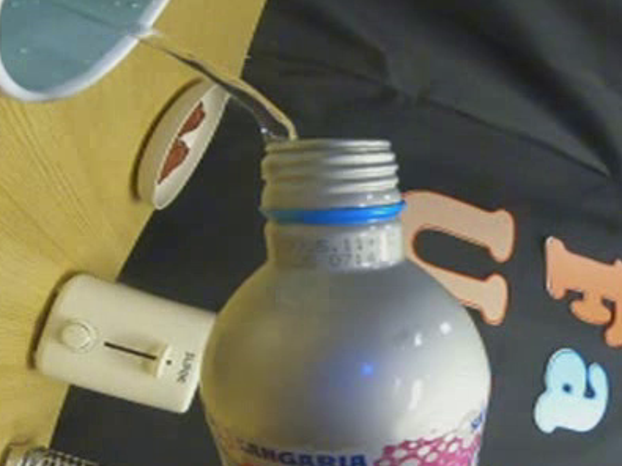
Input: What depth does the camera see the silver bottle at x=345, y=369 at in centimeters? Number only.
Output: 9.1
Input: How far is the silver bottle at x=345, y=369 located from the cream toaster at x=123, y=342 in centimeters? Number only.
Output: 44.9
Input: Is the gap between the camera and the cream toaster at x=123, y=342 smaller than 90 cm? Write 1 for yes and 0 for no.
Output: 1
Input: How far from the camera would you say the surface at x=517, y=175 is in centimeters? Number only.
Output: 101.7
